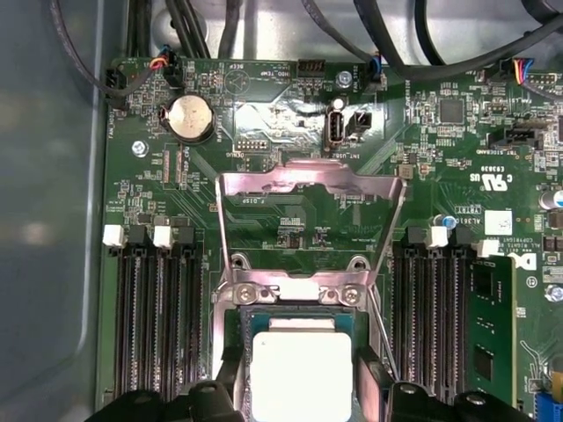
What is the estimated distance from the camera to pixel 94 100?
0.15 meters

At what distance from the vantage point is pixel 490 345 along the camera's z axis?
140 millimetres

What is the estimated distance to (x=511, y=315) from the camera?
12.9 centimetres

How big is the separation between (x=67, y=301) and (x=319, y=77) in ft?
0.48

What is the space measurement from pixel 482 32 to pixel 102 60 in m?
0.19

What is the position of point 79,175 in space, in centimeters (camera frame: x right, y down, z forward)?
(-8.3, -1.6, 14.4)

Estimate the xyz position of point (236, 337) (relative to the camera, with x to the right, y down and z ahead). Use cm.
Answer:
(-1.9, 5.5, 15.6)

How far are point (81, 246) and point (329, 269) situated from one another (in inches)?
4.27

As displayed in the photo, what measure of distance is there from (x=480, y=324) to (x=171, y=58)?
0.17 meters

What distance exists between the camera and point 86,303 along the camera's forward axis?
0.494ft

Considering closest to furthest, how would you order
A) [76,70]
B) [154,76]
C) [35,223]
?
[35,223] < [76,70] < [154,76]

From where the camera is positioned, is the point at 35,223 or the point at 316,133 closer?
the point at 35,223

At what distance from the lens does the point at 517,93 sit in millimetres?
166

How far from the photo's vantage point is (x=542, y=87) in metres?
0.17

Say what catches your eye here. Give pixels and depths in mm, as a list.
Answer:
- cpu (301,370): 148 mm

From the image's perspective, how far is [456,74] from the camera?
160 mm

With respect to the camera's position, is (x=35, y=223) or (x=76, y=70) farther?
(x=76, y=70)

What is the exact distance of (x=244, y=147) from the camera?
162mm
